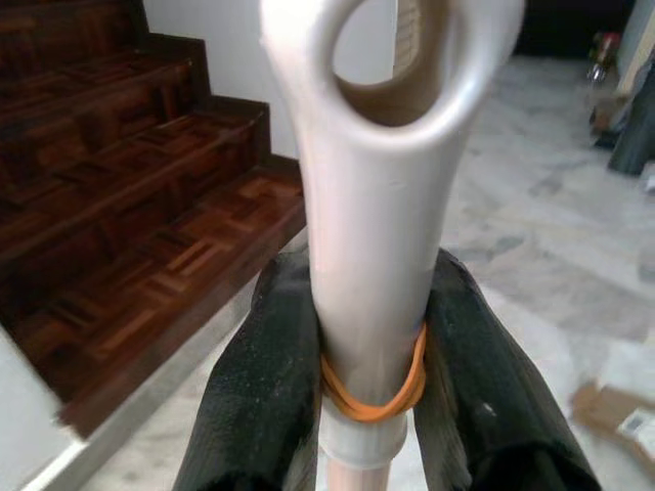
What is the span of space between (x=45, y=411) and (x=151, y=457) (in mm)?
225

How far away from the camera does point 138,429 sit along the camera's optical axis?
84.0cm

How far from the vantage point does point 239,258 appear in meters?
0.995

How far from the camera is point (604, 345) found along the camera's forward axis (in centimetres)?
100.0

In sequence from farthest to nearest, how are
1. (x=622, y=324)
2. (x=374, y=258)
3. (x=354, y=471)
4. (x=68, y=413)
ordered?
(x=622, y=324) > (x=68, y=413) > (x=354, y=471) > (x=374, y=258)

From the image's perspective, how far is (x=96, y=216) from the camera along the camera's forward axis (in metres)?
0.892

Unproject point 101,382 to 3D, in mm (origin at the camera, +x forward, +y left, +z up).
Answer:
(756, 419, -252)

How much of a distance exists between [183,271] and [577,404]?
0.899 metres

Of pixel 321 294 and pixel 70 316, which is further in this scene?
pixel 70 316

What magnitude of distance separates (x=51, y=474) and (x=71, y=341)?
22.6cm

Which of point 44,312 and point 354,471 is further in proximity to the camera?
point 44,312

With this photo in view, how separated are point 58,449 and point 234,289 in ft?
1.455

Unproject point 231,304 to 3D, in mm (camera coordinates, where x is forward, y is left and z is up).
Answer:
(1002, 240, -146)

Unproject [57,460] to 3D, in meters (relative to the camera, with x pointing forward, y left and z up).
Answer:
(0.720, 0.473, -0.376)

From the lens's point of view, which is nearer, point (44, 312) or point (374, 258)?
point (374, 258)

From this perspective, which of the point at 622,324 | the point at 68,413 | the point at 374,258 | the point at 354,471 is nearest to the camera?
the point at 374,258

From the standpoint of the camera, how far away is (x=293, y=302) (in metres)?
0.070

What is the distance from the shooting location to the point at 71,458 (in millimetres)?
730

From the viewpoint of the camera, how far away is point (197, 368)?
0.942 meters

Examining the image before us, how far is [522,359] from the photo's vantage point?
0.069 meters

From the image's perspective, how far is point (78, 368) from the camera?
0.766 m

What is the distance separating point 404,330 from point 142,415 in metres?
0.928

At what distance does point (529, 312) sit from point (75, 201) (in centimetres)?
111.8
